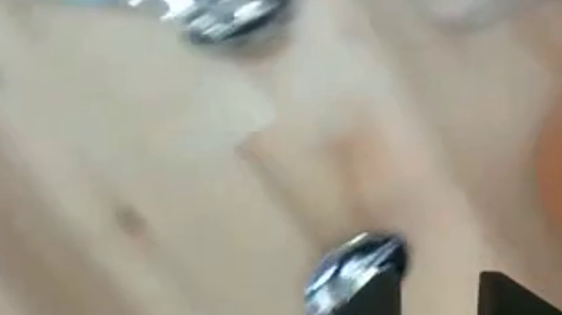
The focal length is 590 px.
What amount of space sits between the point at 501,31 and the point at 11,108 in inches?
7.96

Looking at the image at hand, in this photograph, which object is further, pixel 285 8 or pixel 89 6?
pixel 89 6

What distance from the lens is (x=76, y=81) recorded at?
9.84 inches

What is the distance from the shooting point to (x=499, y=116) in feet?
0.803

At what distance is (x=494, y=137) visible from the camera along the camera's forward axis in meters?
0.245

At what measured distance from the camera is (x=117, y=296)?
248 mm

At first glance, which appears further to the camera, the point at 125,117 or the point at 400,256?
the point at 125,117

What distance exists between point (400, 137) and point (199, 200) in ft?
0.289

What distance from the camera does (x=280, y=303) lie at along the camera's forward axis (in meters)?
0.247

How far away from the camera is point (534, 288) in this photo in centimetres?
24.4

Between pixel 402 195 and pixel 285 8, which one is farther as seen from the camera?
pixel 402 195

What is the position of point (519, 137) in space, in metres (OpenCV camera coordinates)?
(0.105, -0.009, 0.244)

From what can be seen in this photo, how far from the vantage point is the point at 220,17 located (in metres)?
0.231

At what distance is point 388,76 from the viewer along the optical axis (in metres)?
0.247

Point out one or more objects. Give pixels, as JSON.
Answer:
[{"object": "spoon bowl", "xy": [353, 272]}]

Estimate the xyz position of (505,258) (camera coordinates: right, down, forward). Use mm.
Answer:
(99, 44, 244)

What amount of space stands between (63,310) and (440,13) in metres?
0.198

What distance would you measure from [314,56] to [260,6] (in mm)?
34
